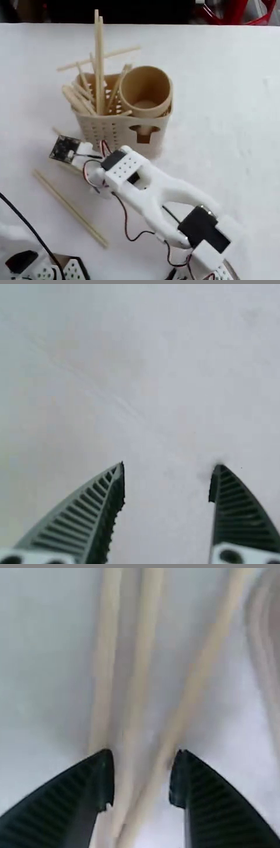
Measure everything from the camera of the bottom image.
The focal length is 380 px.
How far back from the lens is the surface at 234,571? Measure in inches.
5in.
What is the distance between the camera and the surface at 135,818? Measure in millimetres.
143mm.
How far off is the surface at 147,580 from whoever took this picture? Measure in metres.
0.12m.
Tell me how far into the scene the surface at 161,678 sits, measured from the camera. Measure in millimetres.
130mm.
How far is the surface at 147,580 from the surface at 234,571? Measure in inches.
1in.
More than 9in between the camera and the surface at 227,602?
No.
